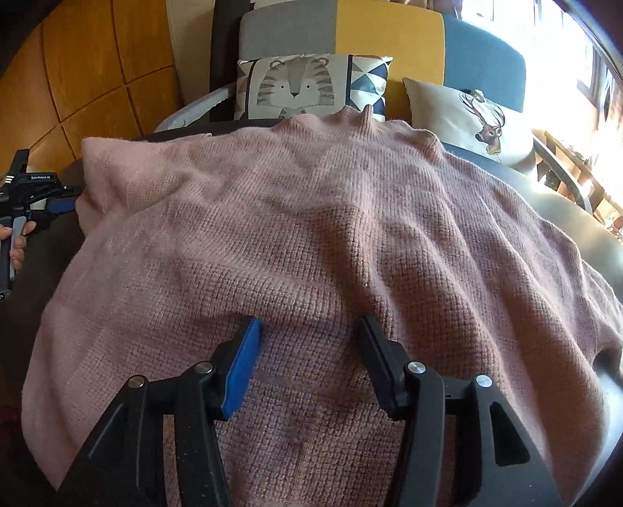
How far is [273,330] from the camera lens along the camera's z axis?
0.113 metres

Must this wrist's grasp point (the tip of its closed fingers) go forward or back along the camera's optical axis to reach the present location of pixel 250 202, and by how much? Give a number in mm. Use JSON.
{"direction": "forward", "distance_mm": 48}

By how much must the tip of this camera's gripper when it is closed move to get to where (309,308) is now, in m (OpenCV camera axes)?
(0.000, -0.012, -0.011)

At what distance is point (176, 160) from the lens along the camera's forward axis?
0.227 m

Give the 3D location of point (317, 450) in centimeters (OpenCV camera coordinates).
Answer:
(0.4, 8.2, 7.9)

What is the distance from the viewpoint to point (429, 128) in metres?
0.524

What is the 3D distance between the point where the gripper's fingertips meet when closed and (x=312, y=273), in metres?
0.029

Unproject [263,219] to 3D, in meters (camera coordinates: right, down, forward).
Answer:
(-0.031, -0.028, 0.164)

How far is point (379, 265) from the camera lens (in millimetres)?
134

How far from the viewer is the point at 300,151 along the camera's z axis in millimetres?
225

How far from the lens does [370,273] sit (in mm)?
127

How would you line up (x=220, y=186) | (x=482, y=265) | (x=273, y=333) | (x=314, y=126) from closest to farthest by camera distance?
(x=273, y=333), (x=482, y=265), (x=220, y=186), (x=314, y=126)

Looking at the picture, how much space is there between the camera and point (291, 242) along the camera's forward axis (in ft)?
0.489

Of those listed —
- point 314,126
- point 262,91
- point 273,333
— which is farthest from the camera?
point 262,91

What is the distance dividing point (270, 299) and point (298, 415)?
5.9cm

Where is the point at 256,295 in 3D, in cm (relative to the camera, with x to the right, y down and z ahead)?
(-2.6, 1.9, 12.1)

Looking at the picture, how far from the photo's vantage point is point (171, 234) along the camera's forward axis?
157mm

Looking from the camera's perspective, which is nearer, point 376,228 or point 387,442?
point 387,442

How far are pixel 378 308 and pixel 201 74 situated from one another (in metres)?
1.375

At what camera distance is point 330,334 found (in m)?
0.111

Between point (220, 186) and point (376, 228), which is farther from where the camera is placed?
point (220, 186)

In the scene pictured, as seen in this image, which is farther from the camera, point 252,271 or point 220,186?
point 220,186

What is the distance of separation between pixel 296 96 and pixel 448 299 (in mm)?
698

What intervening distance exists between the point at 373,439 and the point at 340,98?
0.721 meters

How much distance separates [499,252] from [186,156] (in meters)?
0.316

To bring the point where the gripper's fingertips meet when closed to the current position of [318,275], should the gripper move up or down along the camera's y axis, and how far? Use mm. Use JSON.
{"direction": "up", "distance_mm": 28}

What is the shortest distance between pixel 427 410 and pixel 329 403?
0.052 metres
